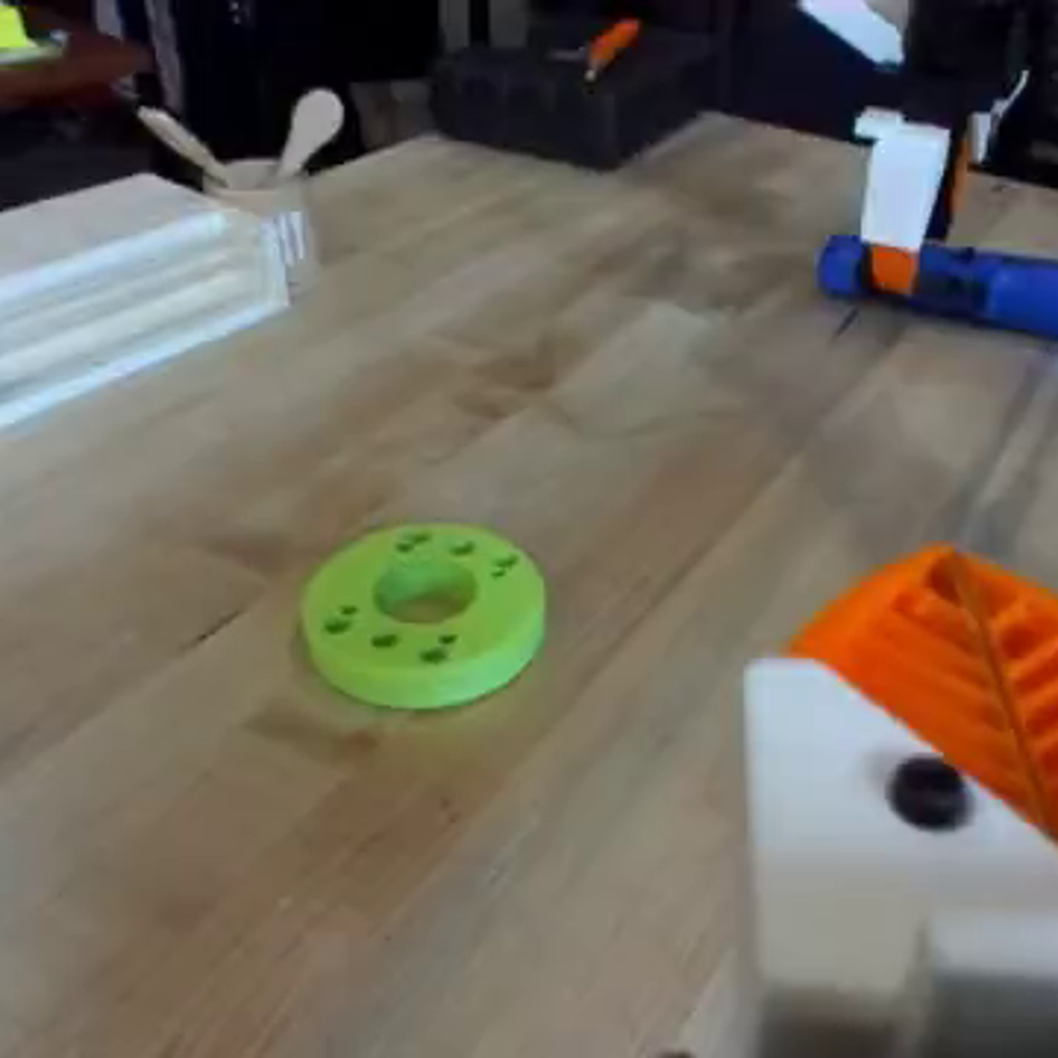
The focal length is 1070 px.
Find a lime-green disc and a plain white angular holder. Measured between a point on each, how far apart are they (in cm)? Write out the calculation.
Lime-green disc: at (424, 601), depth ≈ 42.4 cm
Plain white angular holder: at (7, 310), depth ≈ 51.5 cm
Gap in the image plane ≈ 26.1 cm
Depth gap = 51.5 - 42.4 = 9.1 cm
Straight-line distance = √(gap in the image plane² + depth gap²) = √(26.1² + 9.1²) = 27.6 cm
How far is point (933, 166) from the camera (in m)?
0.588
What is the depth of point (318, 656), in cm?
38.8
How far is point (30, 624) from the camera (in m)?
0.407
